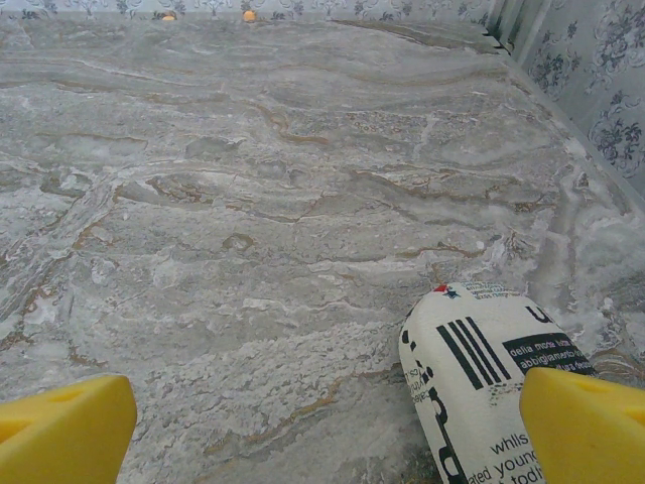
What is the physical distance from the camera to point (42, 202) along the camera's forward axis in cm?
20.4

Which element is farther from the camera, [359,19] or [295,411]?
[359,19]

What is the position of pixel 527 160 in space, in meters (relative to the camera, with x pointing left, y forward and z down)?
(-0.132, 0.253, -0.053)

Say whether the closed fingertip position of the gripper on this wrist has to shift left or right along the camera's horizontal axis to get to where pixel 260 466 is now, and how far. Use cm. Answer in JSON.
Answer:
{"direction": "left", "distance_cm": 2.3}

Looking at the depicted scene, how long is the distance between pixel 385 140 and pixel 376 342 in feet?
0.467

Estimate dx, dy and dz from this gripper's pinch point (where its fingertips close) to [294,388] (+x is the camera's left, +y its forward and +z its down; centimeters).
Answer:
(1.2, 5.8, 2.1)

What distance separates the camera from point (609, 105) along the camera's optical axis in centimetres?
33.6

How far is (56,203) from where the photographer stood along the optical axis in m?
0.204

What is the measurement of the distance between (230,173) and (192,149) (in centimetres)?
3.3

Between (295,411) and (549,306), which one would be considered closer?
(295,411)

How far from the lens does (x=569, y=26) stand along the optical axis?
371 millimetres

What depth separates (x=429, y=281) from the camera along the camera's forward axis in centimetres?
18.7

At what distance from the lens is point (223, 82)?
0.950 feet

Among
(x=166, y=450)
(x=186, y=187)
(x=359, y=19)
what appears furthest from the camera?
(x=359, y=19)

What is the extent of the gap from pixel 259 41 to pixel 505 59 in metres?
0.215

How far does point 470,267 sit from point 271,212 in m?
0.105

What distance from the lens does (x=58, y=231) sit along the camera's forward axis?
19.2 cm

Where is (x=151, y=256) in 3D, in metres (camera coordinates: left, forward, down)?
(0.082, 0.186, 0.007)

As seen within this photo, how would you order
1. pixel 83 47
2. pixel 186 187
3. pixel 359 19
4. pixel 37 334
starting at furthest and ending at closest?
pixel 359 19
pixel 83 47
pixel 186 187
pixel 37 334

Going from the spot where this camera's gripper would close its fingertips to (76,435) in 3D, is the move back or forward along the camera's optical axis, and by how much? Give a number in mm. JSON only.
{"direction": "back", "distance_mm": 19}

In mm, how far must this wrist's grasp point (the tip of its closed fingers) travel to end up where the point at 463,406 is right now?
48

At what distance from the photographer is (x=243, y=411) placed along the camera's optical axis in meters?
0.145

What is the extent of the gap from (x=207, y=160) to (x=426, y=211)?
131mm

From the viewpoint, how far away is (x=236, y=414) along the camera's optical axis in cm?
14.4

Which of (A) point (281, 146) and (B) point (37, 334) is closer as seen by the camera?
(B) point (37, 334)

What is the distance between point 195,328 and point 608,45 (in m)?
0.399

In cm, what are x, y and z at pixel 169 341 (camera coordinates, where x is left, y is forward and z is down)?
(6.3, 16.0, 4.0)
